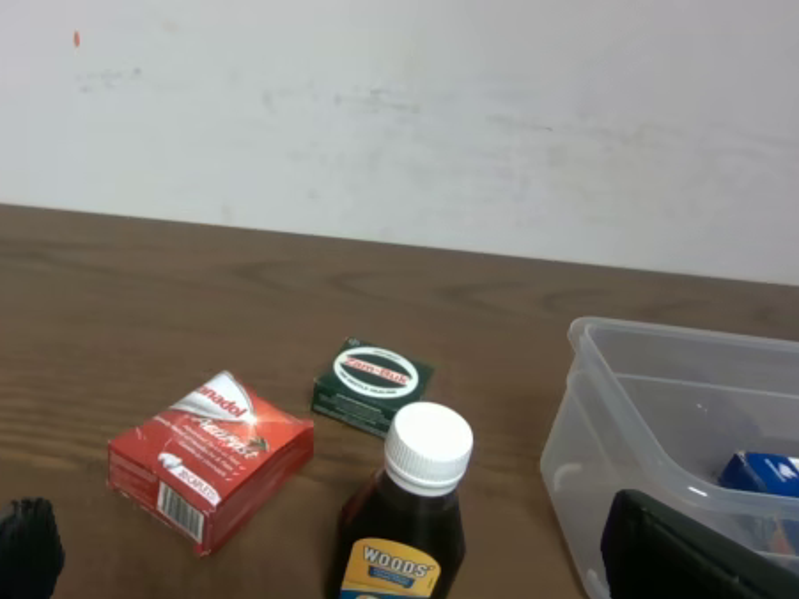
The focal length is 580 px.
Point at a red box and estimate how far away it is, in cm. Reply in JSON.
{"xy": [201, 463], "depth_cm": 28.1}
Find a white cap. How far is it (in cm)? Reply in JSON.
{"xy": [429, 440], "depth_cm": 20.4}
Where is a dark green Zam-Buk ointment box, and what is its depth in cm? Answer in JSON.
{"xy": [374, 380], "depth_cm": 37.2}
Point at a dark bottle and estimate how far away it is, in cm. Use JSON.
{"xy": [397, 555], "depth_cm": 22.2}
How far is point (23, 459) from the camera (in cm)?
31.6
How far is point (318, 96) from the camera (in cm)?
54.5
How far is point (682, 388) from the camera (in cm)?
33.3
